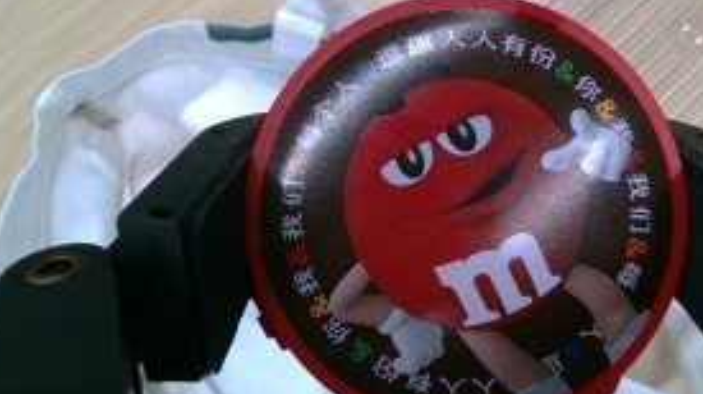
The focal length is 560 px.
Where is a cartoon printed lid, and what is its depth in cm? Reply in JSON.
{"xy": [466, 193], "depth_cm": 7.3}
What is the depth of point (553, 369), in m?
0.072
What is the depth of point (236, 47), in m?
0.269
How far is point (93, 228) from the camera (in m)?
0.279
